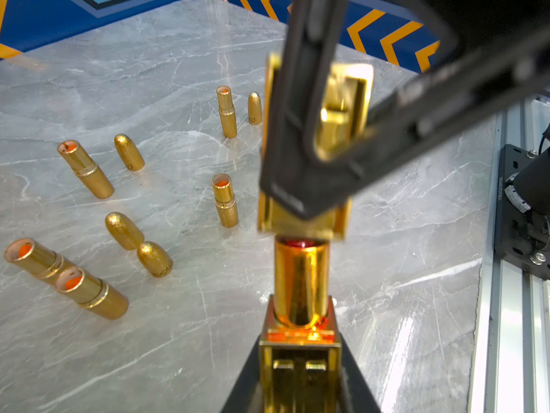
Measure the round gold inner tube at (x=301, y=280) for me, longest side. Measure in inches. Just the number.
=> 1.0
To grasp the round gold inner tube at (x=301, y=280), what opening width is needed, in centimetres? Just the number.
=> 1.6
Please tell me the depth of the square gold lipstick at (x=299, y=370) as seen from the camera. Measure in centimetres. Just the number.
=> 7.0
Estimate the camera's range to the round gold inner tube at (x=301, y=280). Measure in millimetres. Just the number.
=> 68
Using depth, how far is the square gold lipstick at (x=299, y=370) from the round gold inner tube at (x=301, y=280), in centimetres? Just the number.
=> 2.5
